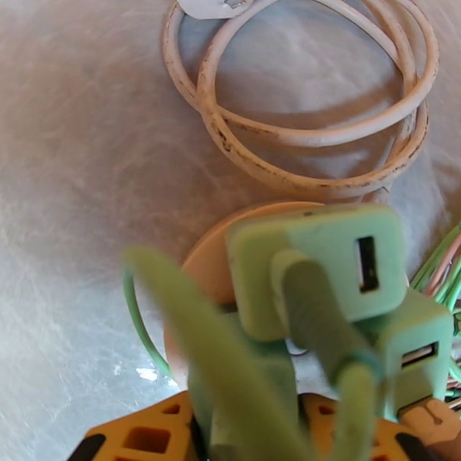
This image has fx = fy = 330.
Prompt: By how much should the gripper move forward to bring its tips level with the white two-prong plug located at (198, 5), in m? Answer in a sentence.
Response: Moving straight along its axis, the tool tip reaches the level of the white two-prong plug located at (198, 5) after 0.100 m.

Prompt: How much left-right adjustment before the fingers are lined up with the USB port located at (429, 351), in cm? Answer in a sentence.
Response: The horizontal offset in the image from the tool tip to the USB port located at (429, 351) is 4.6 cm right.

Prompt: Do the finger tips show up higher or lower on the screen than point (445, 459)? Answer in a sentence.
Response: In the 2D image, the finger tips appear higher than point (445, 459).

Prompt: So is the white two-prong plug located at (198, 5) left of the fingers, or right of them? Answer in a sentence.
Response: With respect to the fingers, the white two-prong plug located at (198, 5) is located on the left.

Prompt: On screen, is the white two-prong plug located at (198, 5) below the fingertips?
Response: No.

